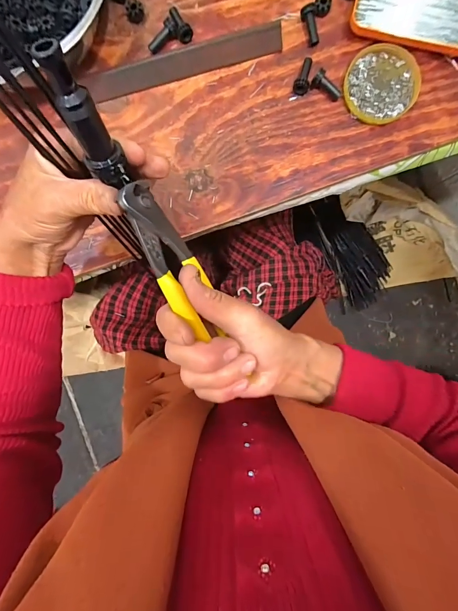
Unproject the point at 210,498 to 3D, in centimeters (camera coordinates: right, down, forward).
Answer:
(-1.2, 11.9, 19.7)

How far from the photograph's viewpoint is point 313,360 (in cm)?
27.1

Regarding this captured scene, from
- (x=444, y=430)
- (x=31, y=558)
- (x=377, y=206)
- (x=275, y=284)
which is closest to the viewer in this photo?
(x=31, y=558)

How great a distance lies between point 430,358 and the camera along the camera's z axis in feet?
3.791

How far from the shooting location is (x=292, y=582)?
0.147 metres

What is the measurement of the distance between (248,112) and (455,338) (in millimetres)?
1148

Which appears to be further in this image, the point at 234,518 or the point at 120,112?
the point at 120,112

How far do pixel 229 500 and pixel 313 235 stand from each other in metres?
1.049

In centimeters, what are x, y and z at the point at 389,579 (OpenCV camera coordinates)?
(6.5, 11.1, 12.9)

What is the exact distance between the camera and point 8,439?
0.278m

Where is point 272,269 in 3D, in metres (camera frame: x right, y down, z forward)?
(0.074, -0.061, 0.544)

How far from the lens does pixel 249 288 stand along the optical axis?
1.794 feet

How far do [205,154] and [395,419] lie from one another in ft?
1.144

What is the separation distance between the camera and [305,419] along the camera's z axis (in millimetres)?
234

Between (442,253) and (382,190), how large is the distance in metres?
0.312

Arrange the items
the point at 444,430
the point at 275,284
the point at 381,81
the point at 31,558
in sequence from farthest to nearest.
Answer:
the point at 275,284 → the point at 381,81 → the point at 444,430 → the point at 31,558

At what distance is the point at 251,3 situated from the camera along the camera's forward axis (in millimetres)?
377

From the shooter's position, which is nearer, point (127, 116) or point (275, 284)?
point (127, 116)

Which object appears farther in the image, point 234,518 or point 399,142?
point 399,142

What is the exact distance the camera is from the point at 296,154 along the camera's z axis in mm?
379

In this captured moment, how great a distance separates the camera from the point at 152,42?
0.370 m

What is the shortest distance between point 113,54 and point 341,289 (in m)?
0.952

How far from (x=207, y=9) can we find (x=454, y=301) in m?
1.167
